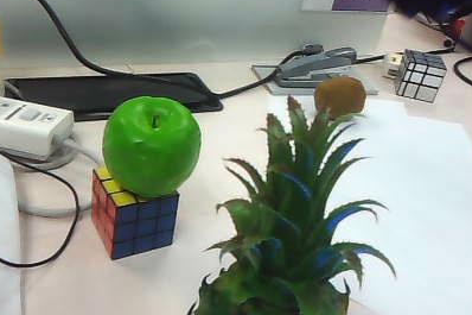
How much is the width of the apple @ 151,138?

My estimate is 7.5 centimeters.

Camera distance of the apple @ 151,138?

Maybe 40.6 centimeters.

